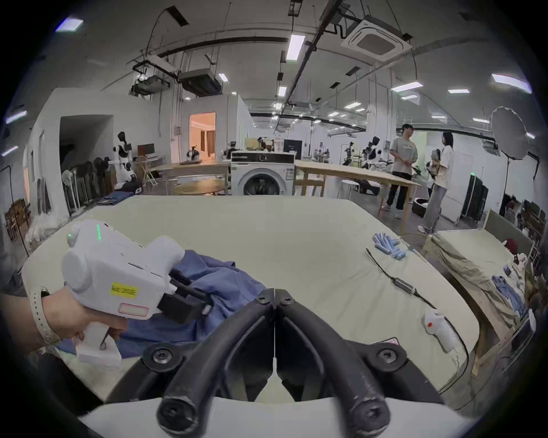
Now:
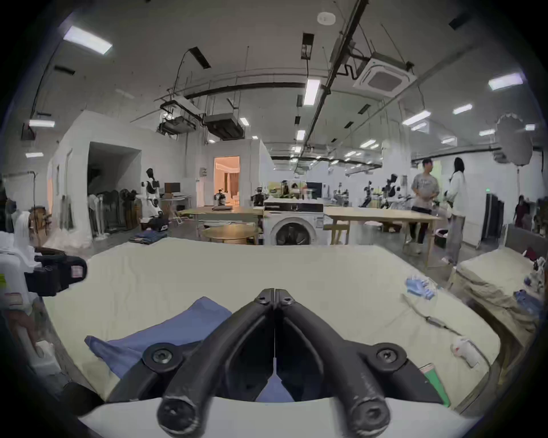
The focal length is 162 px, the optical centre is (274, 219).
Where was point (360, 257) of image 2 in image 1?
[327, 208]
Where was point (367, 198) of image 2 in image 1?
[347, 159]
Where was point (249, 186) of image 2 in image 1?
[225, 143]
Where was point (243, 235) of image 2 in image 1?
[214, 189]
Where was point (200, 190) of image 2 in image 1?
[175, 149]
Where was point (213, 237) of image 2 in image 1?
[184, 193]
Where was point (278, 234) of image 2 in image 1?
[246, 186]
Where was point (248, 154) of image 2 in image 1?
[225, 110]
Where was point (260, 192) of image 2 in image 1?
[234, 146]
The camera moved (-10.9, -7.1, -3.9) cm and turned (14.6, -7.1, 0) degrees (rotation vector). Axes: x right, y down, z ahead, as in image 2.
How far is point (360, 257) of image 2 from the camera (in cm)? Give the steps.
Match in image 1: (327, 208)
Lens distortion: too large to triangulate
Depth by eye: about 89.9 cm
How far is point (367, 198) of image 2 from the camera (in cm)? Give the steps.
Match in image 1: (347, 159)
Lens distortion: too large to triangulate
Depth by eye: about 586.5 cm
